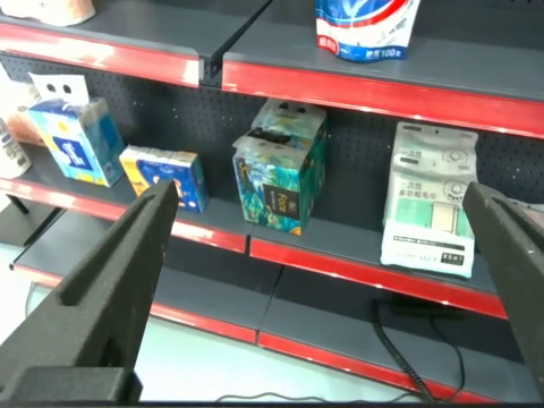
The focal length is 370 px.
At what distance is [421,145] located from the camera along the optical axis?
77.2 cm

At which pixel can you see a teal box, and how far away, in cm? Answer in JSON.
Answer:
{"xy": [281, 164], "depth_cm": 65.6}

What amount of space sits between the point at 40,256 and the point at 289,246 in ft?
2.886

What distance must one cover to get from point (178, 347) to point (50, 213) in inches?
30.25

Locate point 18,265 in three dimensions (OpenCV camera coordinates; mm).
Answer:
(-766, 189, 1181)

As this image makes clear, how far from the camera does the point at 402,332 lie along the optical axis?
0.991 meters

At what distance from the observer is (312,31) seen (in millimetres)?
558

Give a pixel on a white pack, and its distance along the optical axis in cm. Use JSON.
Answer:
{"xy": [430, 198], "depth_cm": 71.2}

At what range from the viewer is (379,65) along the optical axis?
477 mm

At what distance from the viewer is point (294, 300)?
41.41 inches

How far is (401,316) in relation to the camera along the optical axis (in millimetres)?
1017

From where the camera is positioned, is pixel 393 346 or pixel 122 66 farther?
pixel 393 346

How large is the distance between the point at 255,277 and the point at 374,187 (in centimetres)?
45.5

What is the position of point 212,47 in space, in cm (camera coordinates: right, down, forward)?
(-7.9, -21.5, 51.9)

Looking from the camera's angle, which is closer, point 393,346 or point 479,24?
point 479,24

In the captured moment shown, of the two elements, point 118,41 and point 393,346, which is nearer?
point 118,41

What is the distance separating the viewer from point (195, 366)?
1.077 metres

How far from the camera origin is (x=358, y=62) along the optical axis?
0.482 metres

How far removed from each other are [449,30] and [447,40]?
0.139 feet
